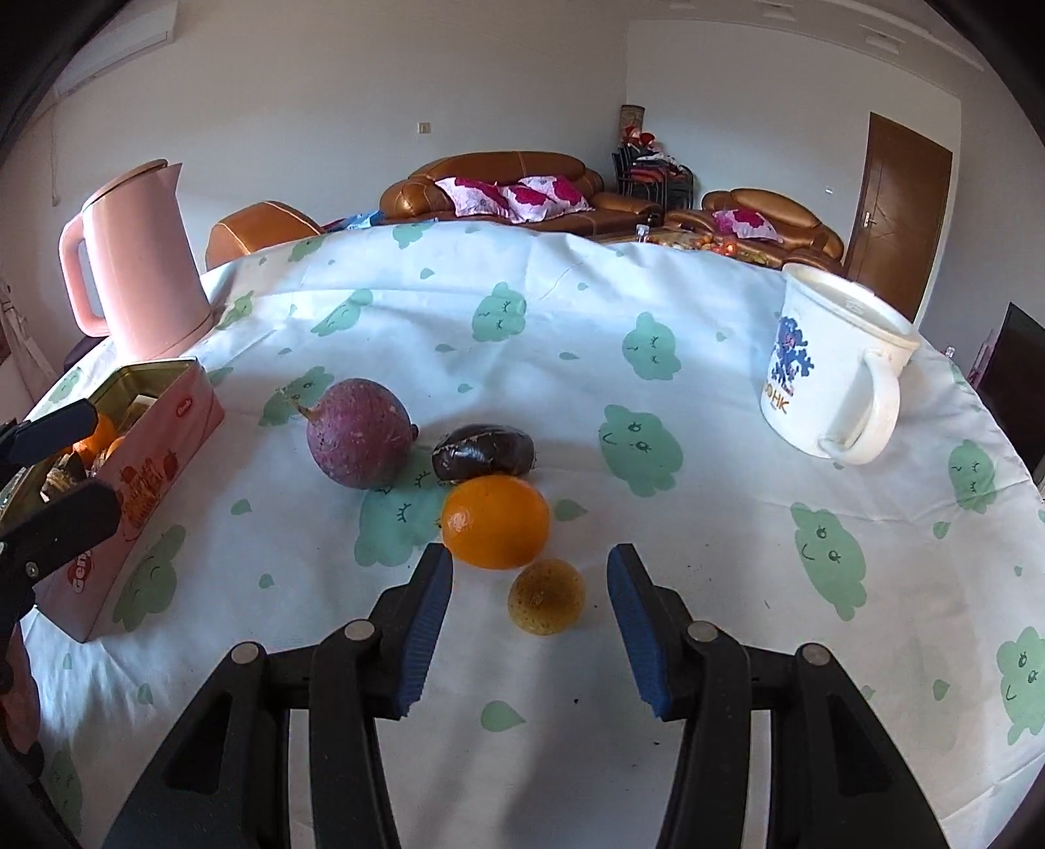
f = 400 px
1. At what distance from the camera does the orange @ (495, 517) appear?
Options: 0.252 m | 0.074 m | 0.137 m
0.137 m
2. Any idea how wide the orange @ (495, 517) is?
Options: 0.069 m | 0.039 m | 0.122 m | 0.022 m
0.039 m
3. The yellow-brown round fruit @ (546, 597) and the white printed mug: which one is nearer to the camera?
Options: the yellow-brown round fruit | the white printed mug
the yellow-brown round fruit
